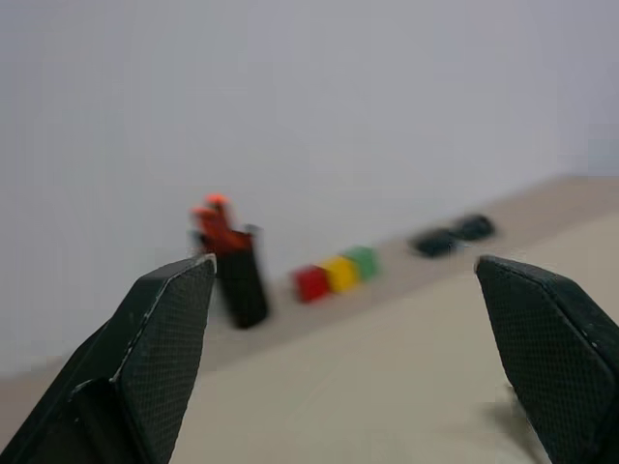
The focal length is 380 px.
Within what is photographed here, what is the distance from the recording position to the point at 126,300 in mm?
70

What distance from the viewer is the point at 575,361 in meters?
0.065

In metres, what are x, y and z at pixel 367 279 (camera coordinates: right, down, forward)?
(0.083, 0.069, 0.554)

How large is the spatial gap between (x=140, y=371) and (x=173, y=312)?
0.014 m

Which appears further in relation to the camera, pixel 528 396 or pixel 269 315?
pixel 269 315

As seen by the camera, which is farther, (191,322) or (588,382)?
(191,322)

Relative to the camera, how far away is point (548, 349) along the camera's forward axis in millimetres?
72

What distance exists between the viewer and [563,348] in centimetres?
6.8

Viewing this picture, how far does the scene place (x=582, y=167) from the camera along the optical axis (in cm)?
83.6

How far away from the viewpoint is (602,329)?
6.4cm

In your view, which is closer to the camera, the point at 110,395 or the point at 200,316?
the point at 110,395

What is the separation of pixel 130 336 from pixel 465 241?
0.600 metres

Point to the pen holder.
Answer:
(237, 281)

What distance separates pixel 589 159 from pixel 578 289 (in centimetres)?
97.0

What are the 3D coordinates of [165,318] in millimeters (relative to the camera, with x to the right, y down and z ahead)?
(-27, 16, 71)

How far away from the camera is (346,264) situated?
54.8 cm

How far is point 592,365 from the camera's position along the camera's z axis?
6.1cm
